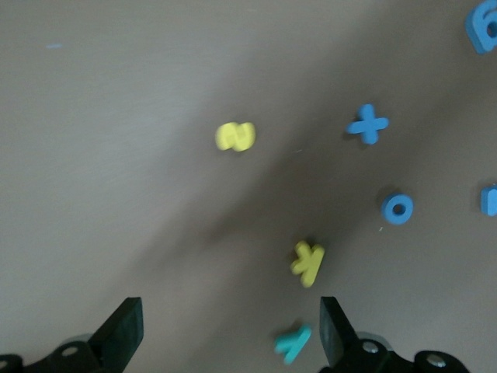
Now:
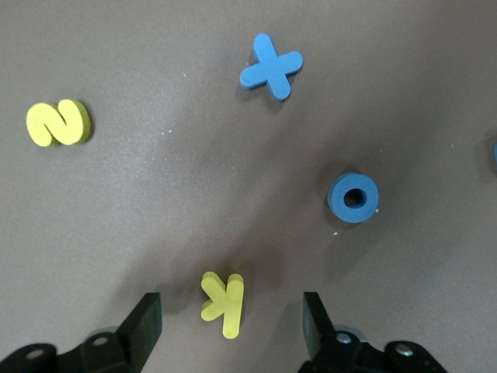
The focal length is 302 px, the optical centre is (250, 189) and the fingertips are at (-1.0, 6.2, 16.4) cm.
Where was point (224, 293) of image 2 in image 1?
[310, 257]
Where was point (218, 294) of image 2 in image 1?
[305, 257]
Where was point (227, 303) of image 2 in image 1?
[310, 264]
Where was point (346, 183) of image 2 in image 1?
[396, 200]
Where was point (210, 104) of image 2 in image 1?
[325, 138]
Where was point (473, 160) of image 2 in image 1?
[468, 196]
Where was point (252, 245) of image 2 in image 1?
[332, 228]
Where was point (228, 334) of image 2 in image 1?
[306, 284]
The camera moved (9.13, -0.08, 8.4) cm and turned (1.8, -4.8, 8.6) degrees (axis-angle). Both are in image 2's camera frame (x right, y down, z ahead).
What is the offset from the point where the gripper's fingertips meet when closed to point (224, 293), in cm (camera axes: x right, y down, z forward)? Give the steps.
Same point in image 1: (310, 257)
Lens distortion: small
Corrected for the turn = (310, 257) rotated by (-1.8, 4.8, -8.6) degrees = (348, 257)
Disparity in x = 348 - 224 = 124 px
Pixels from centre = 348 - 250 = 98 px
Depth = (focal length * move right - pixels from centre * move ahead) / disparity = (302 * 9.13 - 98 * 8.4) / 124 = (2757.26 - 823.2) / 124 = 1934.06 / 124 = 15.6 cm
Right of the camera = (x - centre x) * depth / focal length = (224 - 250) * 15.6 / 302 = -1.3 cm
Down from the camera = (y - centre y) * depth / focal length = (293 - 189) * 15.6 / 302 = 5.4 cm
Offset = (right, down, depth) - fingertips = (-1.3, 5.4, 15.6) - (-1.0, 6.2, 16.4) = (-0.3, -0.8, -0.8) cm
Between the fingers? yes
